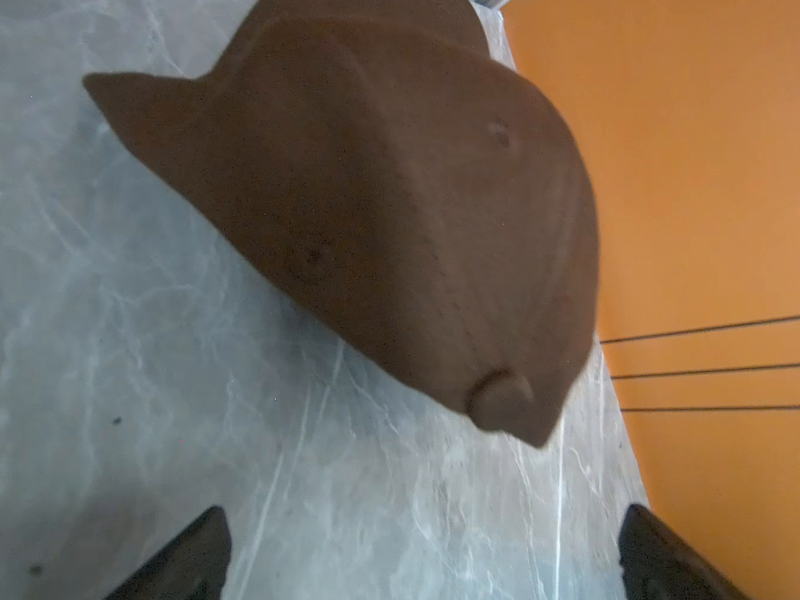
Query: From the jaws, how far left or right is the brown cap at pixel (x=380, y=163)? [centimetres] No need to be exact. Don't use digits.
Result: One centimetre left.
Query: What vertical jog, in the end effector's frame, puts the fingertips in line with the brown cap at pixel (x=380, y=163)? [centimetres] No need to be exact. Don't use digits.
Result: Seven centimetres up.
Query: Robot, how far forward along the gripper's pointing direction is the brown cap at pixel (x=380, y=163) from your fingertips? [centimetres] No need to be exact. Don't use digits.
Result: Two centimetres.
